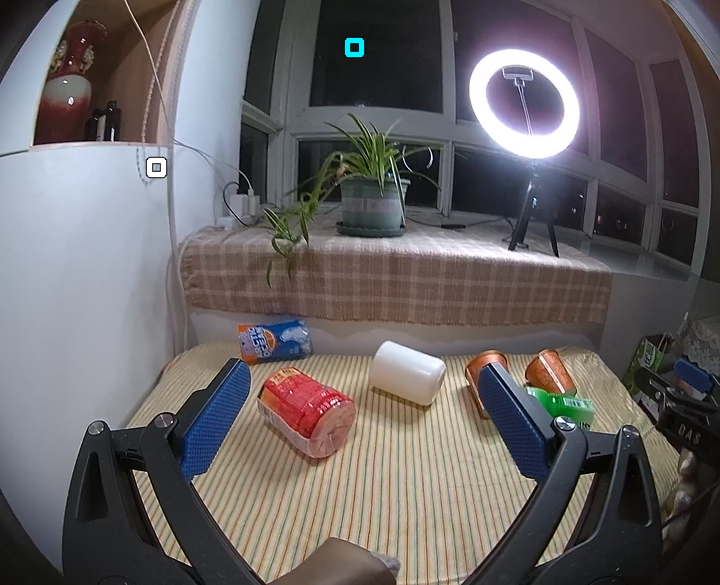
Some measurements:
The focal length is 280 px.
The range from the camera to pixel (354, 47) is 907 mm.
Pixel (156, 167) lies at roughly 361 mm from the camera.
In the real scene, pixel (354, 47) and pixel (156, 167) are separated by 1071 mm, point to point.
